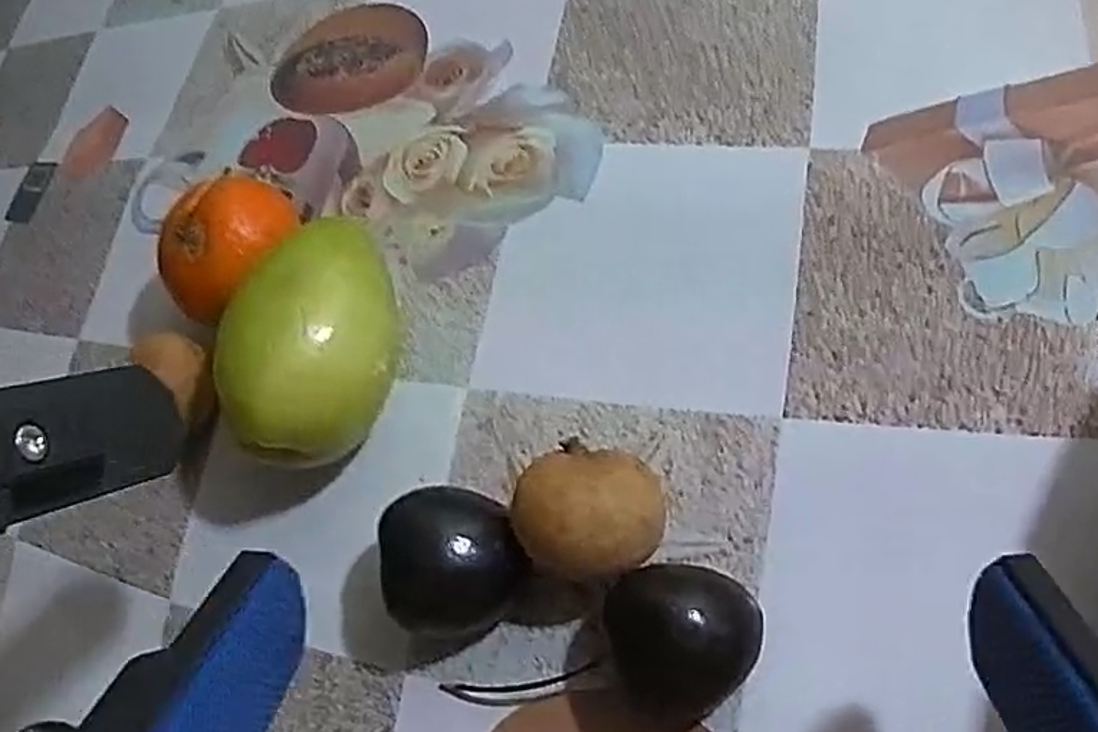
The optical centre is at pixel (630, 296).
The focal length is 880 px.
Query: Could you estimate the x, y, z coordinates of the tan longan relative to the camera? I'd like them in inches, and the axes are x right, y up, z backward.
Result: (-0.3, -1.3, -5.8)
